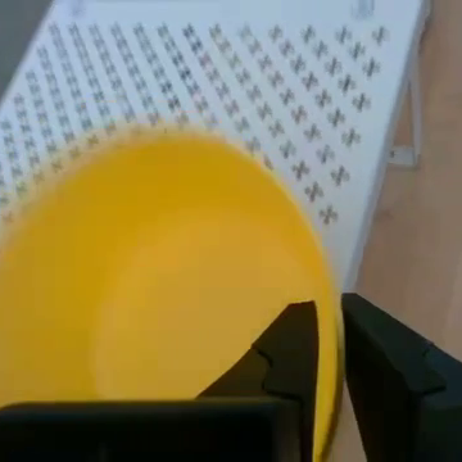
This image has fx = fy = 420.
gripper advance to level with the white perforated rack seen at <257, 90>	9.4cm
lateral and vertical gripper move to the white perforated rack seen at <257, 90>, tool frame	2.2cm to the left, 5.3cm up
